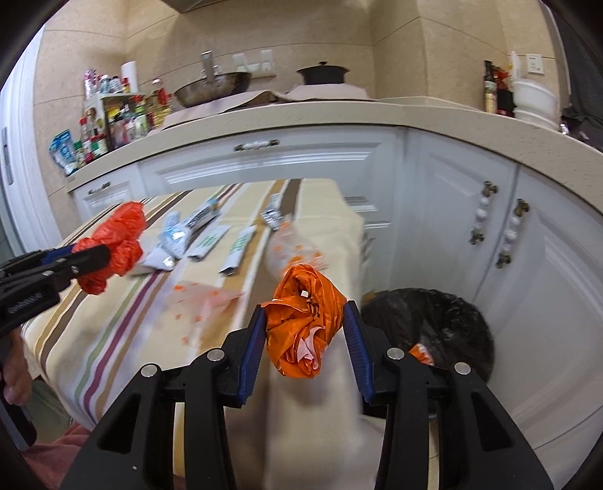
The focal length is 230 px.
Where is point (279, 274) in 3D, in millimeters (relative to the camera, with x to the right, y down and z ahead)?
(-23, 20, 215)

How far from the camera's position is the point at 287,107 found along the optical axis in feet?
1.618

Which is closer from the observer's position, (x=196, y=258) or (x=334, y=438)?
(x=334, y=438)

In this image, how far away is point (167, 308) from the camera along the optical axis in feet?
0.647

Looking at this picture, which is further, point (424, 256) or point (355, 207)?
point (355, 207)

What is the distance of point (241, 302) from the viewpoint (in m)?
0.201

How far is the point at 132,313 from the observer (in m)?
0.191

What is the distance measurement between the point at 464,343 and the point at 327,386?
38.2 cm

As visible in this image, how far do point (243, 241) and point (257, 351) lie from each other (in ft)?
0.640

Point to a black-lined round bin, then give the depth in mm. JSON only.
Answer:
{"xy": [452, 320], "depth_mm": 392}

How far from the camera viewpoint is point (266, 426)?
110 mm

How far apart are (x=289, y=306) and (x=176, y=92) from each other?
92.4cm

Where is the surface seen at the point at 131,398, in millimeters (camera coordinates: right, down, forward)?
(-55, 46, 47)

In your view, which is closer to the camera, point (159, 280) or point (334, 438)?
point (334, 438)

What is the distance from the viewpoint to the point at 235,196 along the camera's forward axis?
1.464ft

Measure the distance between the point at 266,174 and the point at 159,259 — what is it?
17.09 inches

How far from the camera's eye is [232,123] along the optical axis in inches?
20.00

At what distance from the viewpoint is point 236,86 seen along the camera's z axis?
648mm

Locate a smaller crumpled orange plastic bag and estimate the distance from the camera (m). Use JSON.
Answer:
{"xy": [305, 313], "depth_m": 0.106}
